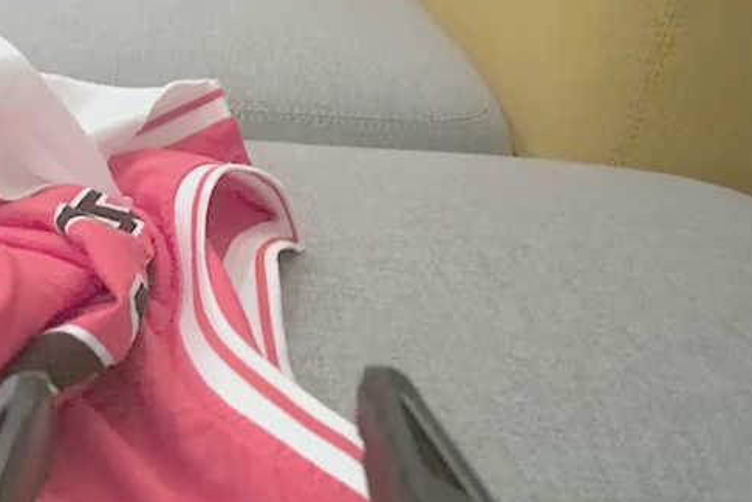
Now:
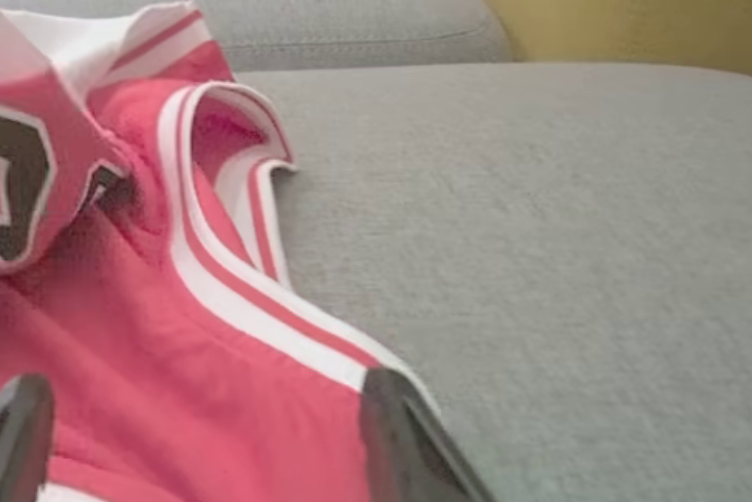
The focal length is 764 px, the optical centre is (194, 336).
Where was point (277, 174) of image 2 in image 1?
[284, 255]
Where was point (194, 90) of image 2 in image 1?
[213, 170]
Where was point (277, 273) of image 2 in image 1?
[278, 356]
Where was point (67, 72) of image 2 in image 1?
[95, 138]
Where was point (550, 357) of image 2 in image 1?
[529, 460]
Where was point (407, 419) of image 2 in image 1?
on the gripper
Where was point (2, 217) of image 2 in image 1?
moved
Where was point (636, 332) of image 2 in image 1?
[611, 442]
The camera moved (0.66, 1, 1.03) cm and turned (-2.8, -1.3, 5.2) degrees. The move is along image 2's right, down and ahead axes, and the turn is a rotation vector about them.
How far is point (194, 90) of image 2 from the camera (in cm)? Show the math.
In image 1: (213, 170)
Lens distortion: small
Corrected for the turn = (213, 170) rotated by (2.8, 1.3, -5.2) degrees = (214, 129)
Shift in y = 129 - 90 = 39 px
Pixels from centre = 129 - 336 = -207 px
Depth = (focal length × move down - pixels from centre × move ahead) / shift = (764 × 1 - (-207) × 1.03) / 39 = (764 - (-213.21)) / 39 = 977.21 / 39 = 25.1 cm
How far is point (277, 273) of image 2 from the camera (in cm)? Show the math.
In image 1: (278, 356)
Lens distortion: small
Corrected for the turn = (278, 356) rotated by (2.8, 1.3, -5.2) degrees = (295, 310)
Shift in y = 310 - 273 = 37 px
Pixels from centre = 310 - 336 = -26 px
Depth = (focal length × move down - pixels from centre × move ahead) / shift = (764 × 1 - (-26) × 1.03) / 37 = (764 - (-26.78)) / 37 = 790.78 / 37 = 21.4 cm
